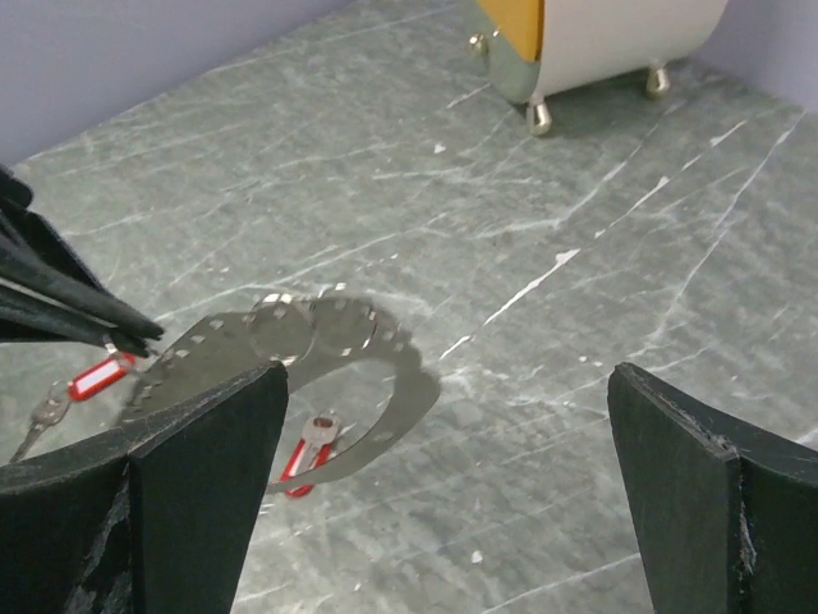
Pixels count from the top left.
With the picture turned half a revolution, where would the thin metal key at pixel (x=50, y=412) lie relative to the gripper, right or left? Right
Within the frame, could more equal-width items be lined up side by side to the right of the red-tagged key at pixel (x=106, y=371) than to its left? Yes
Sweeping your eyes across from the right edge, would the thin metal key at pixel (x=50, y=412) be seen before or after the midpoint? After
If the gripper swept sideways toward the red-tagged key at pixel (x=106, y=371), which of its sides, left or right, would the gripper reach last, as seen from the camera? Left
